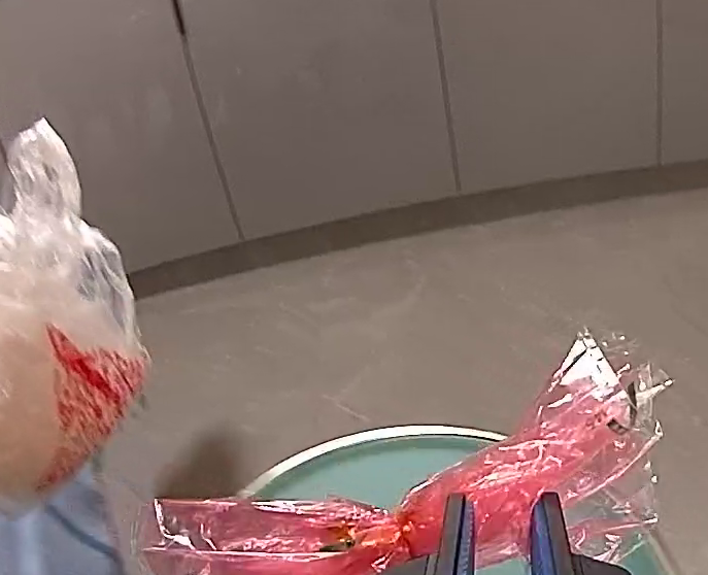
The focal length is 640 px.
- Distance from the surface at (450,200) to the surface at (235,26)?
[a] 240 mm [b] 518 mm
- b
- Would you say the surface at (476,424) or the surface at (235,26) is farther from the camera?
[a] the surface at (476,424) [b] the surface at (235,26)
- b
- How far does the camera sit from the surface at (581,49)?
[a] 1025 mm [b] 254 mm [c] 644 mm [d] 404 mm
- a
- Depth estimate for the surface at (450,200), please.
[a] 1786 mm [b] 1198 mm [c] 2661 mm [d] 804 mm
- b
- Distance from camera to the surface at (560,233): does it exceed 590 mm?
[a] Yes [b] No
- a
